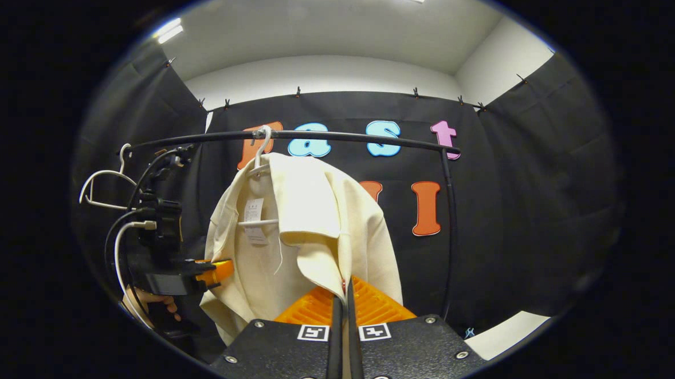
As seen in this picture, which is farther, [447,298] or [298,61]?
[298,61]

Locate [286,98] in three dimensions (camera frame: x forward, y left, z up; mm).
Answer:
(1074, 346, 705)

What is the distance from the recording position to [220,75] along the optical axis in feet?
5.04

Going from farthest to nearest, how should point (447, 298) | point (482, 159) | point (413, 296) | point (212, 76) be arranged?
point (212, 76), point (482, 159), point (413, 296), point (447, 298)

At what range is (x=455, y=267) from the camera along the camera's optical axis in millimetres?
327

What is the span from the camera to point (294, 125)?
1.02 metres

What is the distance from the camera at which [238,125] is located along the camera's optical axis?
1027 millimetres

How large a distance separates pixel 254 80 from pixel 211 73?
0.83m

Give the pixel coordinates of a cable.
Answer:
[117,249]

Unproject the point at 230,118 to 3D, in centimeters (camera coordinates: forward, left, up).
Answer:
(104.5, 76.0, 57.2)

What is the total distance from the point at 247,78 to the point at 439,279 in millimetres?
2731

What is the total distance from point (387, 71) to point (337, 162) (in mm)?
1937

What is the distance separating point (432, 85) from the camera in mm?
1843

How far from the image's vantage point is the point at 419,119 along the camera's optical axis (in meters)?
1.03

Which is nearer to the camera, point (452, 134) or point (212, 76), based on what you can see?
point (452, 134)

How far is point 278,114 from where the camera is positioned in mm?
1041

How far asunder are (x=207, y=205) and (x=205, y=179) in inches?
7.19

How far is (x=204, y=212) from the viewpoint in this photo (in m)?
0.87
